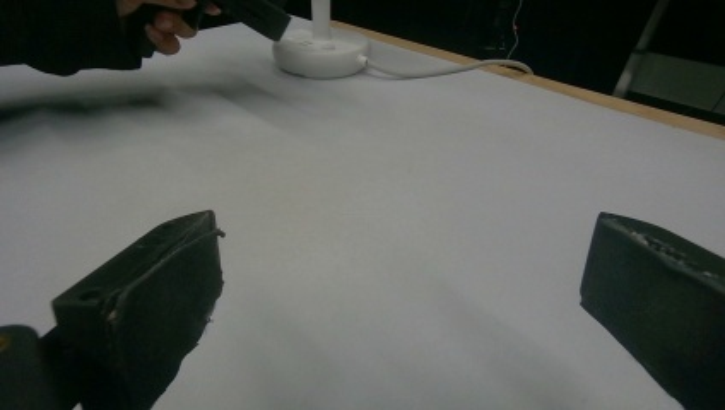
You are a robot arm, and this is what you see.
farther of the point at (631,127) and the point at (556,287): the point at (631,127)
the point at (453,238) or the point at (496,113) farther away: the point at (496,113)
